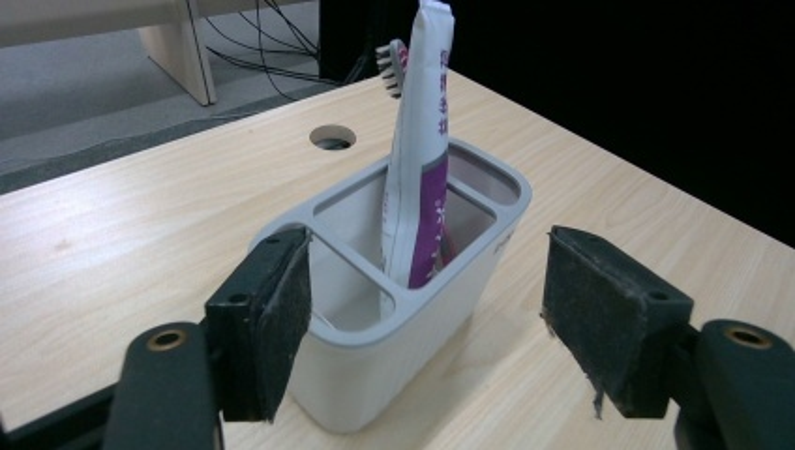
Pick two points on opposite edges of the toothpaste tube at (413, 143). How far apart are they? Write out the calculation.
Physical size ≈ 2.6 cm
Endpoints: (395, 142), (447, 146)
Size in pixels = √((447 − 395)² + (146 − 142)²) = 52 px
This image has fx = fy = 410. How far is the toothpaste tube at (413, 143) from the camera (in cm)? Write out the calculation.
Depth = focal length × physical size / size in pixels = 410 × 2.6 / 52 = 20.5 cm
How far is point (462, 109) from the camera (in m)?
0.510
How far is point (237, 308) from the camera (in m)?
0.066
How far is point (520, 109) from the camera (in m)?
0.528
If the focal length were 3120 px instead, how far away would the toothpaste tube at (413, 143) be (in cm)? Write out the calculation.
Depth = focal length × physical size / size in pixels = 3120 × 2.6 / 52 = 156.0 cm
